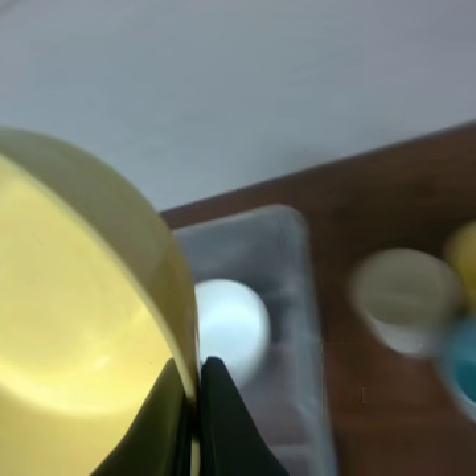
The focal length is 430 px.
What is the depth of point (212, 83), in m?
0.490
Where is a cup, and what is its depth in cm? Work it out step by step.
Location: (403, 286)
Edge pixels: (381, 340), (424, 253)
Size in pixels = √((424 - 381)² + (340 - 253)²) = 97 px
True size ≈ 8.4 cm
Distance from the camera = focal length × true size / size in pixels = 430 × 8.4 / 97 = 37.2 cm
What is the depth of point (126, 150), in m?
0.577
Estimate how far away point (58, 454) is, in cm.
14.1
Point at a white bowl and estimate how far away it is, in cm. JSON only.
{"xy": [234, 325], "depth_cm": 46.7}
